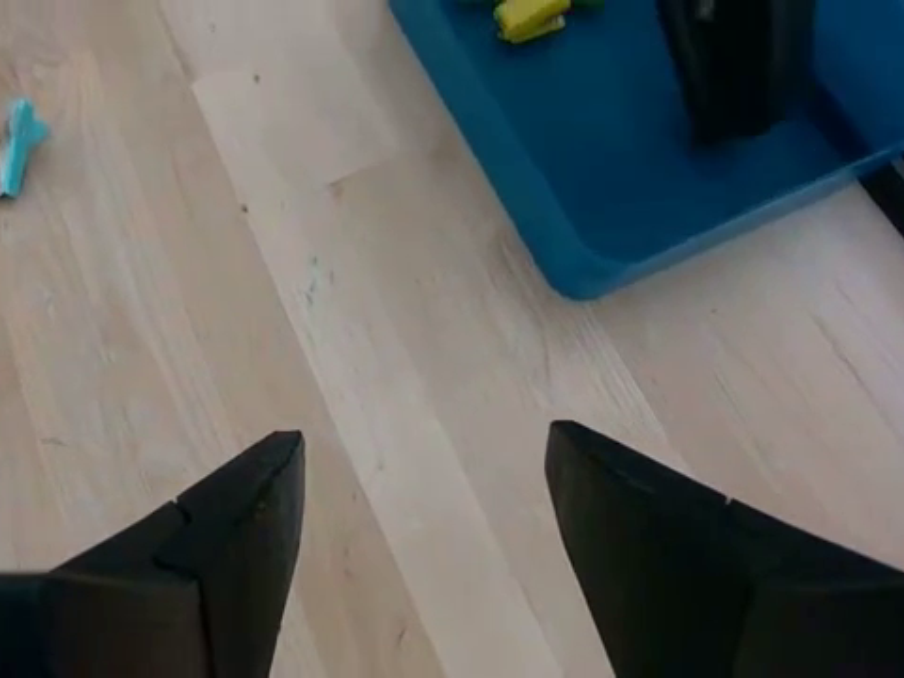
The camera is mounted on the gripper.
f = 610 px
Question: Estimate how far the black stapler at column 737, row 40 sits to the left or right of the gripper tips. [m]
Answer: 0.165 m right

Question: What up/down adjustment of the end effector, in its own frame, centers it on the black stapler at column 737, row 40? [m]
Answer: 0.088 m up

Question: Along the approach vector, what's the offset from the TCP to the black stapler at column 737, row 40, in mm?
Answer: 222 mm

